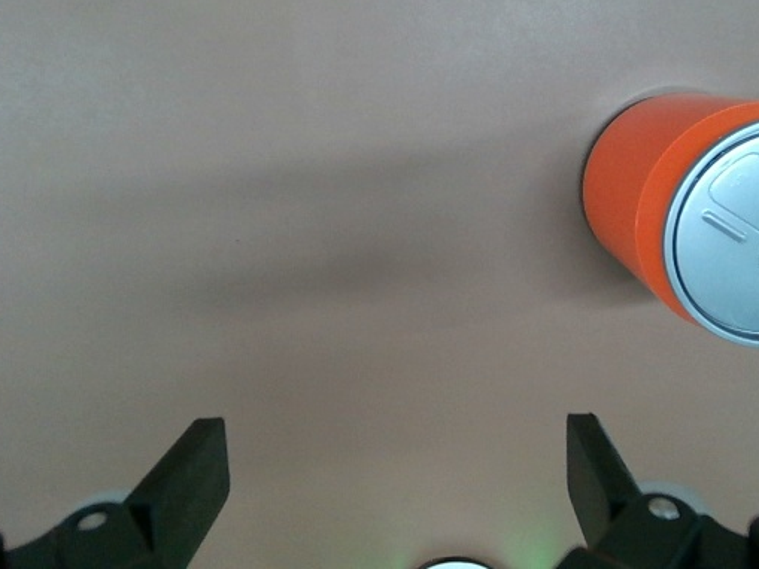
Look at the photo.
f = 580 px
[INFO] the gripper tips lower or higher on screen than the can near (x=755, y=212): lower
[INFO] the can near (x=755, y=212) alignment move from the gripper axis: 22.8 centimetres right, then 3.5 centimetres up
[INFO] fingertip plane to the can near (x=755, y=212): 22.6 centimetres
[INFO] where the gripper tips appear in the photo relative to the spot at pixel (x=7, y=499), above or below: above
